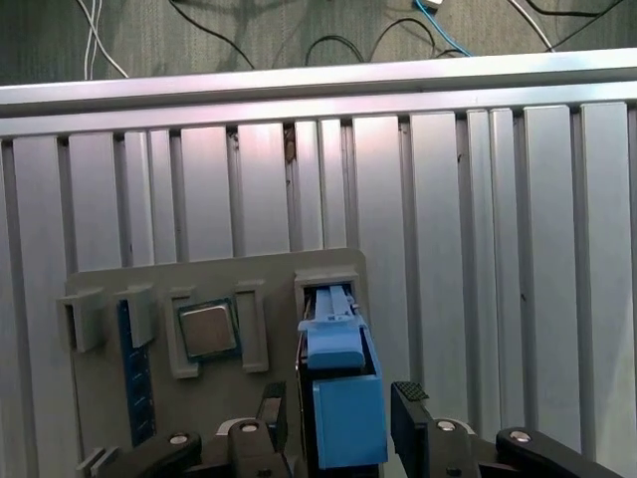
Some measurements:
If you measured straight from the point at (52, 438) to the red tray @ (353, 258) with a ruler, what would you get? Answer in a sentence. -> I can't find the red tray in this picture.
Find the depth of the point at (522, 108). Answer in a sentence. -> The point at (522, 108) sits about 27 centimeters away.
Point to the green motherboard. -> I can't find the green motherboard in this picture.
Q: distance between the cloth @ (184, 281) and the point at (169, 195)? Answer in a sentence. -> The camera can't see the cloth from here.
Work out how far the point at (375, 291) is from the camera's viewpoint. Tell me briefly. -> Depth: 28 centimeters.
